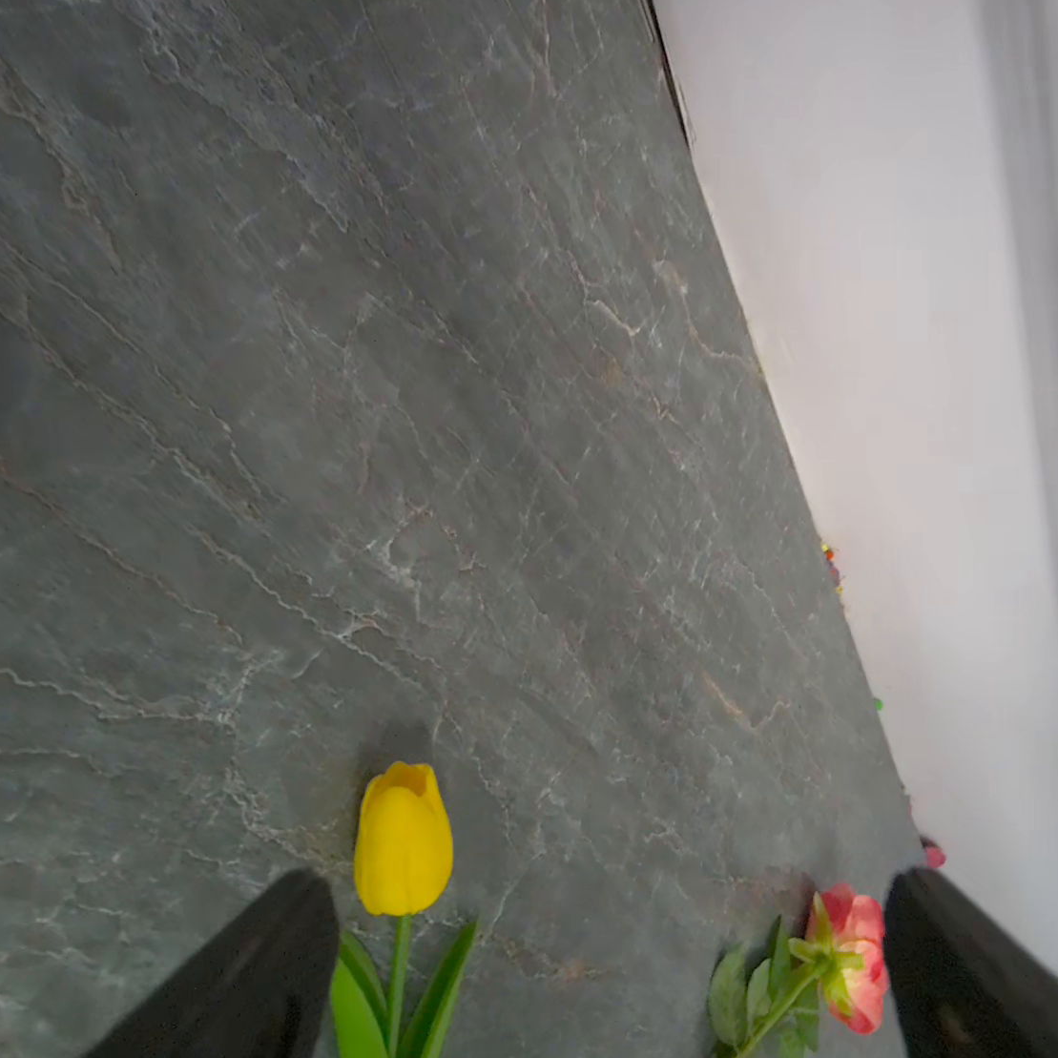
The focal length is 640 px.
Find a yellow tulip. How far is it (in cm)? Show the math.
Pixel: (404, 836)
Edges: (357, 839), (451, 839)
Apparent size = 451 - 357 = 94 px
Physical size ~ 3.2 cm
Distance = focal length * physical size / apparent size = 640 * 3.2 / 94 = 21.8 cm
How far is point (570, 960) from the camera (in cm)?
31.1
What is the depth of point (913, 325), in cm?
44.1
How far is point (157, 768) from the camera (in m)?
0.189
